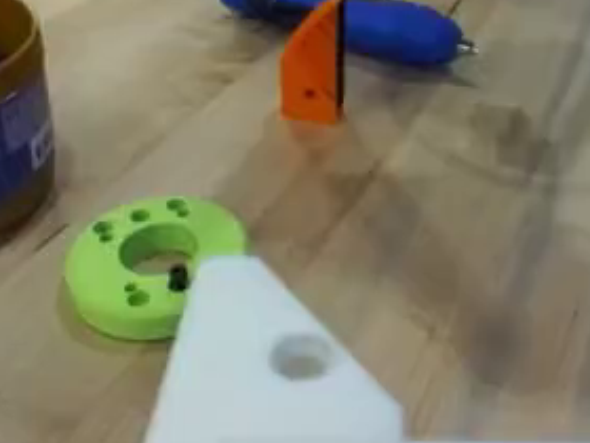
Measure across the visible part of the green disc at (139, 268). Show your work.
Actual span ≈ 8.6 cm
Edge pixels: (91, 326), (199, 199)
Span in pixels = √((199 - 91)² + (326 - 199)²) = 167 px
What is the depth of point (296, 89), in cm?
50.9
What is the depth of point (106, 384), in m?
0.340
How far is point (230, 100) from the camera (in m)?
0.538
